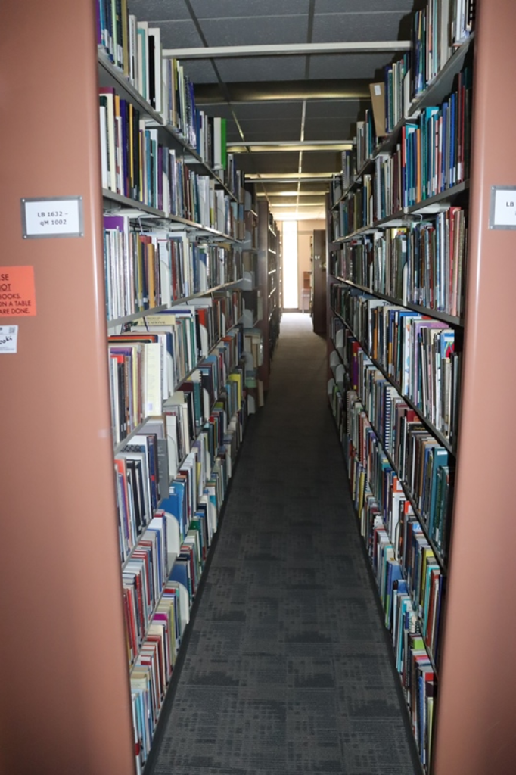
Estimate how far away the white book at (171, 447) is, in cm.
257.2
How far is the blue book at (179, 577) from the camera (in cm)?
270.5
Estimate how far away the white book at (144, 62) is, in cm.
216.6
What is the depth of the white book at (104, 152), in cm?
173.2
